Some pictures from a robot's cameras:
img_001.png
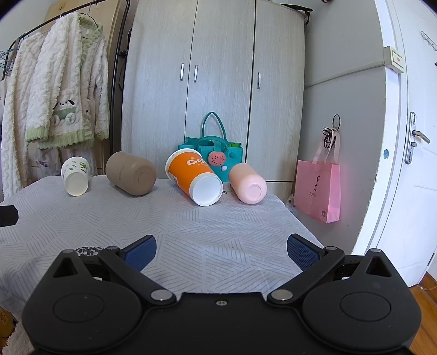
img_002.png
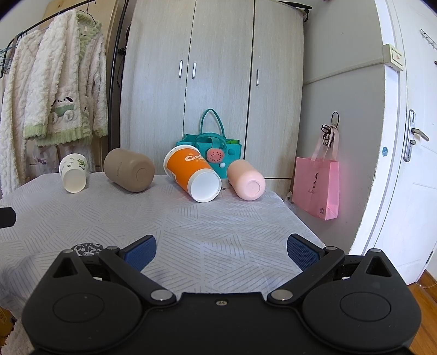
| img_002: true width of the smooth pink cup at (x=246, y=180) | 5.6 cm. |
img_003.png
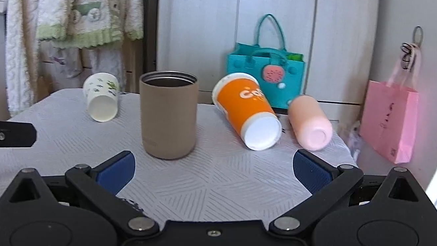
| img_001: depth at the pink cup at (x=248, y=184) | 36.4 cm. |
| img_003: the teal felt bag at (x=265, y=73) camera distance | 87.4 cm. |
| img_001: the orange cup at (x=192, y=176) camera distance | 34.5 cm. |
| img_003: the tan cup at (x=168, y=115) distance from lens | 28.5 cm. |
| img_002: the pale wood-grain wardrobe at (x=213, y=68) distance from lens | 95.6 cm. |
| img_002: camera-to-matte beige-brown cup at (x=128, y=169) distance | 33.4 cm. |
